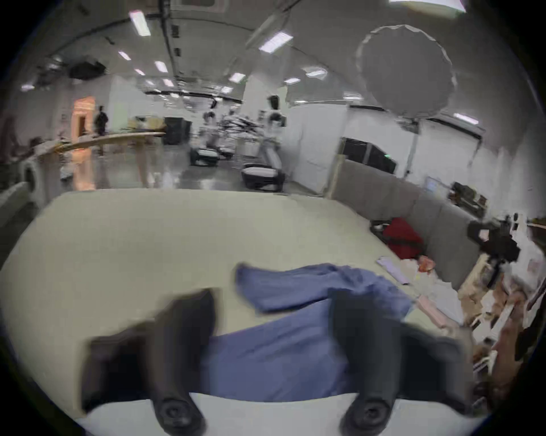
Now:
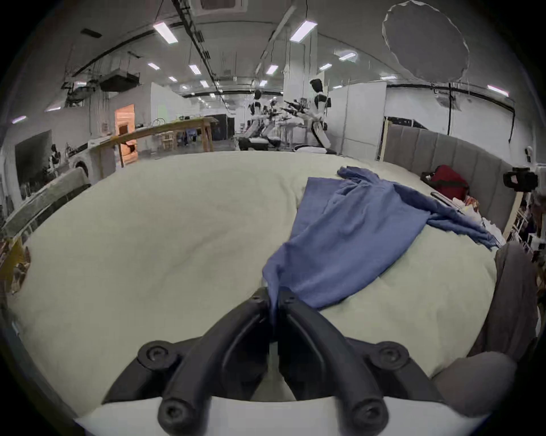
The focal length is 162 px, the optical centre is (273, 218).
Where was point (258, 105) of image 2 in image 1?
[212, 115]
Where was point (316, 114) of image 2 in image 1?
[268, 134]
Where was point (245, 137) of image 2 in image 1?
[194, 149]
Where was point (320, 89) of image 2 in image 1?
[276, 107]
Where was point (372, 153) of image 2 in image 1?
[322, 178]
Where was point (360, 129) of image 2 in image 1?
[313, 150]
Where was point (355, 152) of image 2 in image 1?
[306, 175]
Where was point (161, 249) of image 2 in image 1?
out of view
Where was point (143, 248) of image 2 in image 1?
out of view
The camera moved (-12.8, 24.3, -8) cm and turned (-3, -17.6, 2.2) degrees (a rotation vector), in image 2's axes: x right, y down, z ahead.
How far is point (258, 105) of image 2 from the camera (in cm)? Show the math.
In image 1: (212, 115)
Lens distortion: too large to triangulate
Depth ≈ 301.1 cm
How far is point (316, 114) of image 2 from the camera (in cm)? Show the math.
In image 1: (268, 134)
Lens distortion: too large to triangulate
Depth ≈ 204.8 cm
